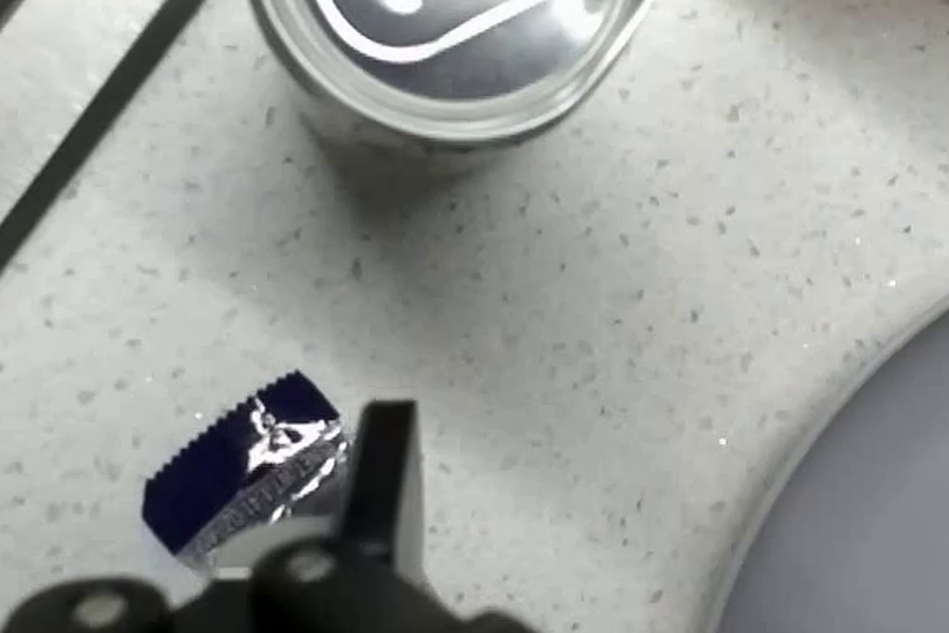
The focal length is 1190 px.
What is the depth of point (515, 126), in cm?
15.6
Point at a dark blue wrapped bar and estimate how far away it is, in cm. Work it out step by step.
Location: (244, 467)
Endpoints: (153, 532), (335, 414)
Span in the image = √((335 − 153)² + (532 − 414)²) = 217 px
Actual span ≈ 4.5 cm
Distance from the camera = focal length × actual span / span in the image = 1190 × 4.5 / 217 = 24.7 cm
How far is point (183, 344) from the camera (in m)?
0.253
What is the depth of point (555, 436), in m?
0.266
